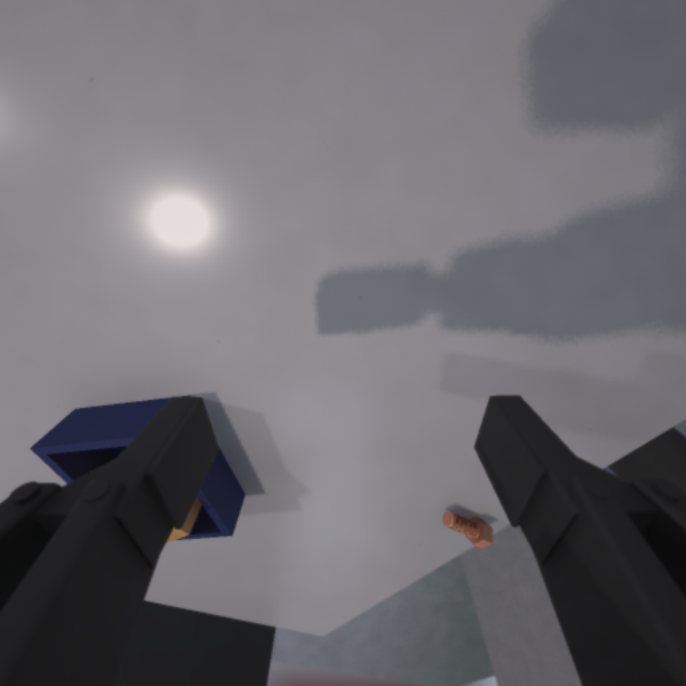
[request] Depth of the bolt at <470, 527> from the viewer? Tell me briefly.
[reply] About 23.3 cm from the camera.
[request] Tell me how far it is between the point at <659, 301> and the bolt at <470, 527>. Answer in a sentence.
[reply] The distance is about 20.1 cm.
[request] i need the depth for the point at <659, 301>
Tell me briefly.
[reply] Around 14.6 cm.
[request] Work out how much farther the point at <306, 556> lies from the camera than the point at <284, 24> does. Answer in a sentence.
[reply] I'd say 18.9 cm.
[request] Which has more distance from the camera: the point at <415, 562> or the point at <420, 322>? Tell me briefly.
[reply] The point at <415, 562>.
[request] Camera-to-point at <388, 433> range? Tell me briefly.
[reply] 19.8 cm from the camera.
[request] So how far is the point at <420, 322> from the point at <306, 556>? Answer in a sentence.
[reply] I get 27.3 cm.
